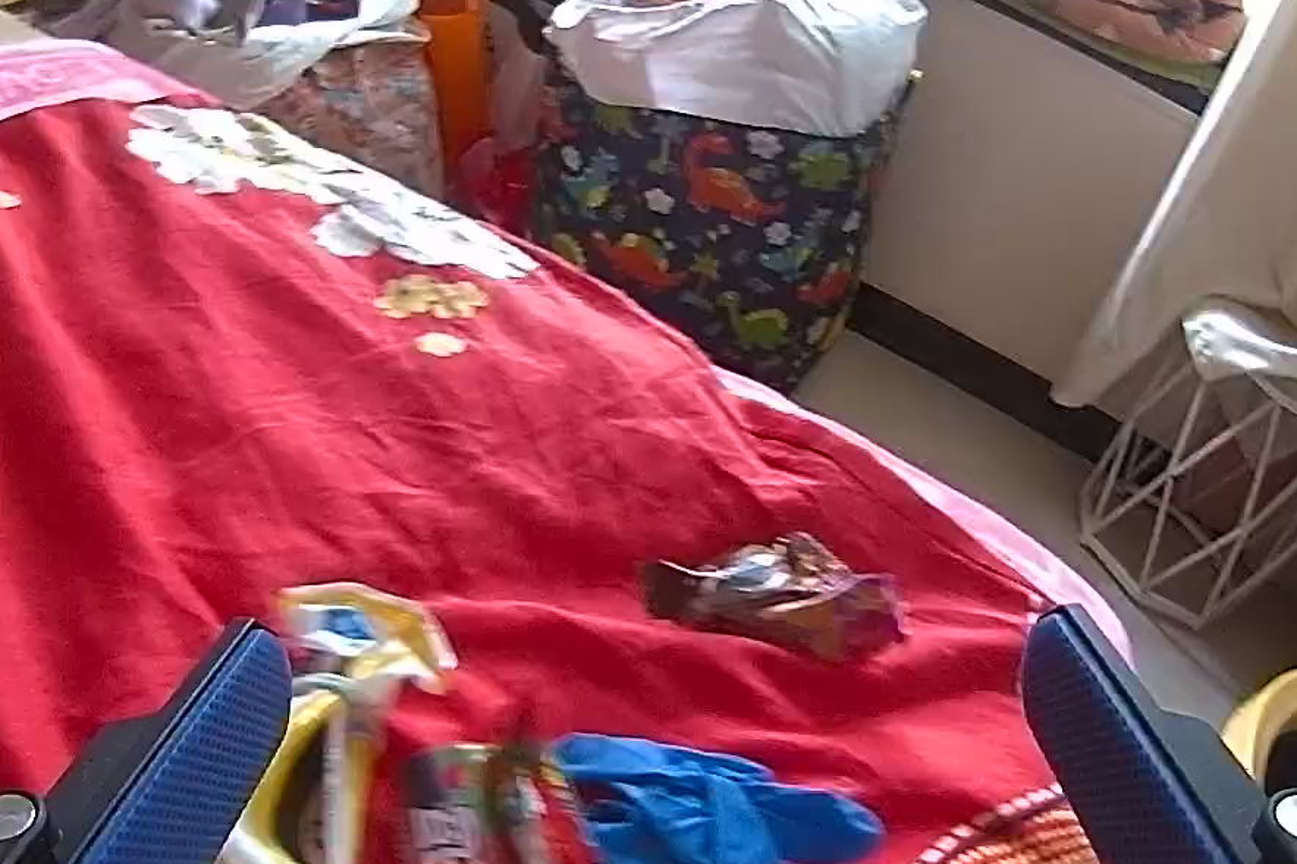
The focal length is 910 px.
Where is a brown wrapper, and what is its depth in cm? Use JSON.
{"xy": [779, 596], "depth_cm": 30.6}
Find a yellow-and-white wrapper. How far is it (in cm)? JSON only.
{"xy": [339, 772], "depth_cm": 19.3}
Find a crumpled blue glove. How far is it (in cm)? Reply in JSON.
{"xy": [706, 830], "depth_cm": 20.7}
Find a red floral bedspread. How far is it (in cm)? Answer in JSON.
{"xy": [60, 478], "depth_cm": 23.9}
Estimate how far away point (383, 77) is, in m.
1.289
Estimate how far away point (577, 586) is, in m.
0.306
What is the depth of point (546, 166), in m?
1.292
